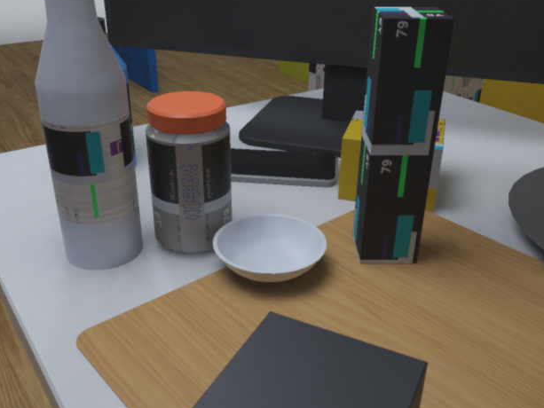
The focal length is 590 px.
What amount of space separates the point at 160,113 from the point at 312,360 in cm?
22.3

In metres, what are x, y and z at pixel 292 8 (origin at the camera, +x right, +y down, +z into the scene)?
(0.023, -0.220, 0.662)

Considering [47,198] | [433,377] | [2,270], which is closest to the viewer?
[433,377]

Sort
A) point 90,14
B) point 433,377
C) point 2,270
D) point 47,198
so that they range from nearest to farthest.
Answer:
point 433,377 → point 90,14 → point 2,270 → point 47,198

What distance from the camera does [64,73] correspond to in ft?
1.24

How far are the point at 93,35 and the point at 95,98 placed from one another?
40 mm

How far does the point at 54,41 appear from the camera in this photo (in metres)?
0.38

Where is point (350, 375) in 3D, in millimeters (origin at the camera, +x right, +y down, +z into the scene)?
(34, 74, 254)

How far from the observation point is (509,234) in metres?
0.50

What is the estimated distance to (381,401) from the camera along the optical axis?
0.790 ft

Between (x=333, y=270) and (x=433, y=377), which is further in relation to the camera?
(x=333, y=270)

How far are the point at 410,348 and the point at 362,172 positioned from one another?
0.446 ft

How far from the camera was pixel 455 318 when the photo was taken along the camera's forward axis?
0.40 m

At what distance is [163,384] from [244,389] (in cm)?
11.0

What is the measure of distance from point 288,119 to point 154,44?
0.19 metres

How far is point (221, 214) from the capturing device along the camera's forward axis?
45.5 centimetres

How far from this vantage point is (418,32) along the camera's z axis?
1.219 ft

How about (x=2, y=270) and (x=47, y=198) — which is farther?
(x=47, y=198)

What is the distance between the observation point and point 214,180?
43.6 cm

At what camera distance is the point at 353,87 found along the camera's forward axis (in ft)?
2.27

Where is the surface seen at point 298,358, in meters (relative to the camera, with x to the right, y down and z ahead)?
(0.012, 0.069, 0.262)

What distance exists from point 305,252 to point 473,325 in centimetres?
13.2
